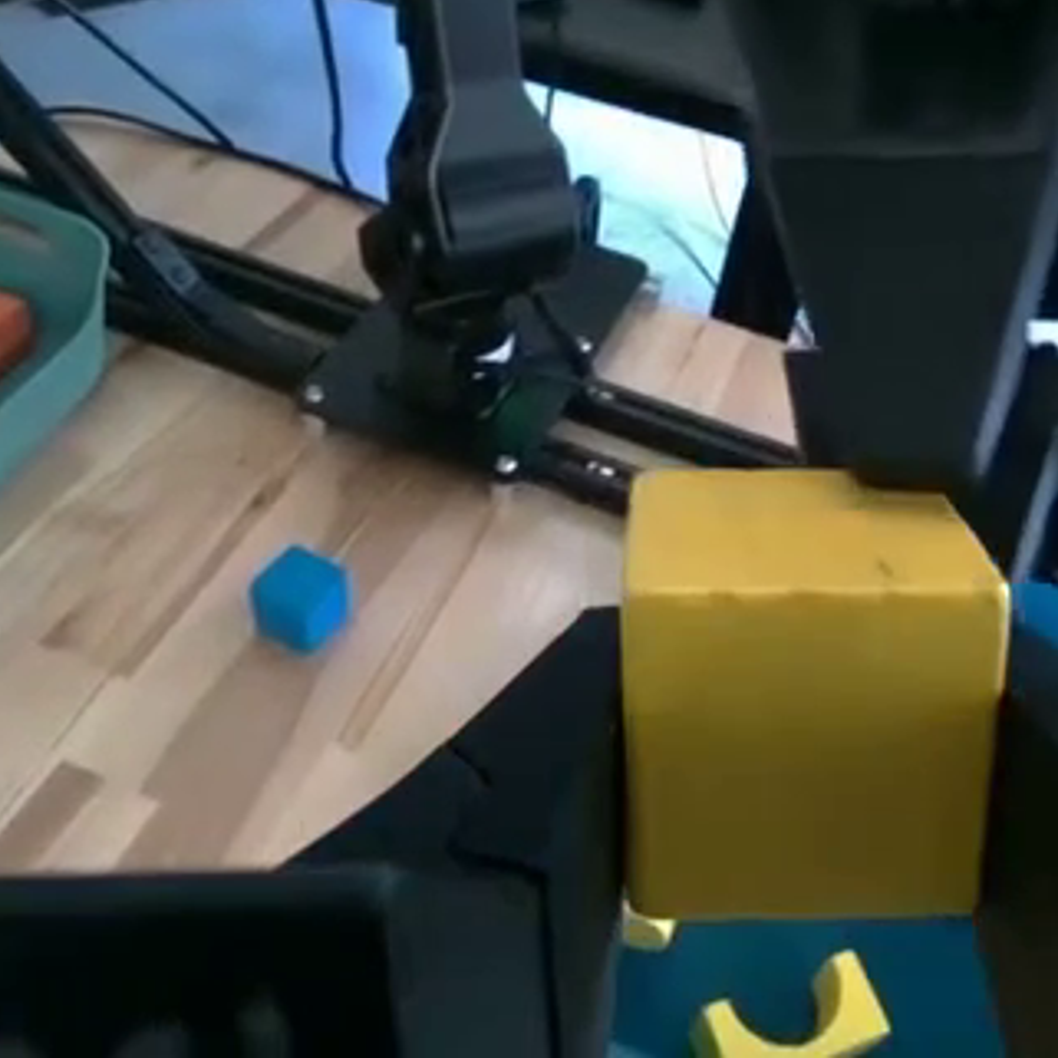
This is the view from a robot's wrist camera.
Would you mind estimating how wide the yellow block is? 2.9 cm
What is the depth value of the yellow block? 8.3 cm
